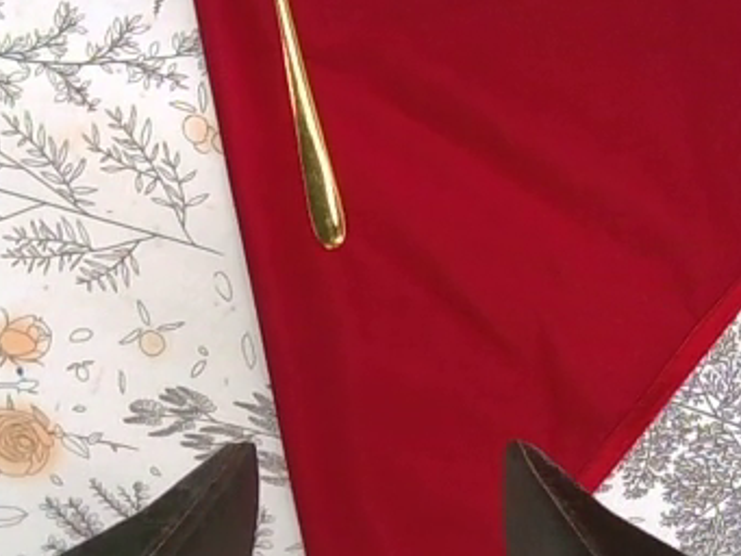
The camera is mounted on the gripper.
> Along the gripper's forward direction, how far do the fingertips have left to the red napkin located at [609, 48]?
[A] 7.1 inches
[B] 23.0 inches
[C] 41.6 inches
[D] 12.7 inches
A
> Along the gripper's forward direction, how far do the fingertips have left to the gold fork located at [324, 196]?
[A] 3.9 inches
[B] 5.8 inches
B
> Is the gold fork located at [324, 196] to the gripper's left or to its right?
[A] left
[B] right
A
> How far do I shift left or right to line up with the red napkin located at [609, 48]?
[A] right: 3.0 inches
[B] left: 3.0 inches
A
